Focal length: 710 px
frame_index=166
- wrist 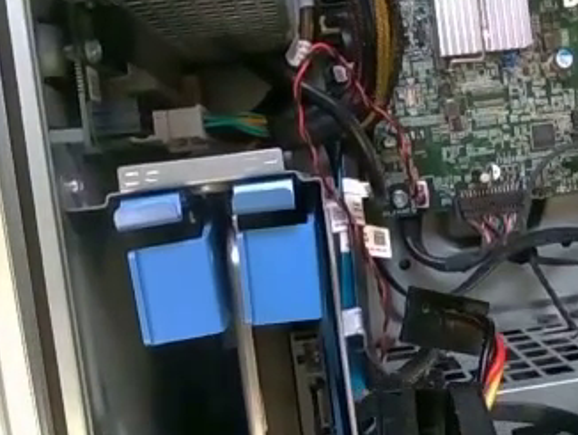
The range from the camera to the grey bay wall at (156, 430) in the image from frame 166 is 25 cm.
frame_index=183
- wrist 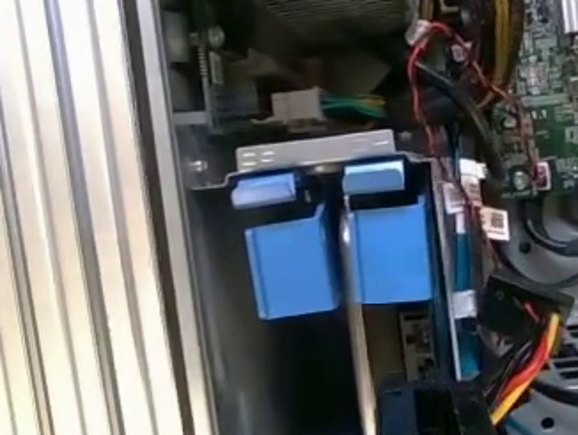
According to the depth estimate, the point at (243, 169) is 20 cm from the camera.
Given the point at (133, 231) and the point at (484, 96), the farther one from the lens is the point at (133, 231).
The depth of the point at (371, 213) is 19 cm.
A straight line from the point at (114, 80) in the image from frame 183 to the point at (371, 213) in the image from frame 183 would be 22 cm long.
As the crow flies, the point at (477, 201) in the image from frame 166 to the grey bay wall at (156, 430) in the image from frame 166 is 17 cm.
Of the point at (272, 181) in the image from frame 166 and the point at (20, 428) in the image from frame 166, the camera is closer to the point at (272, 181) in the image from frame 166.
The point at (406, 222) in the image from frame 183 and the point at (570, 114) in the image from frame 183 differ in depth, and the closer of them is the point at (406, 222) in the image from frame 183.
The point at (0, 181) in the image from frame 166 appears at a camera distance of 35 cm.
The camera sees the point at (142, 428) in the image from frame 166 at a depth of 24 cm.
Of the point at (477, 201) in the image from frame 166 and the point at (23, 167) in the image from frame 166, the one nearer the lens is the point at (23, 167) in the image from frame 166.
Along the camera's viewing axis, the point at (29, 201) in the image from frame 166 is 18 cm out.
